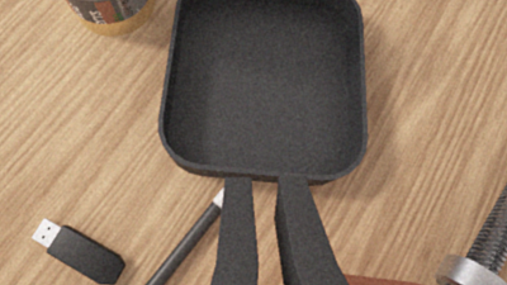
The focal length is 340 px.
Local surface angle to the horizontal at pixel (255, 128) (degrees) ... 0
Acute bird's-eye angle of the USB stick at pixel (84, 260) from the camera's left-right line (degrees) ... 26
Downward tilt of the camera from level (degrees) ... 75
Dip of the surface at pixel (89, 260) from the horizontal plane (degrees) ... 0
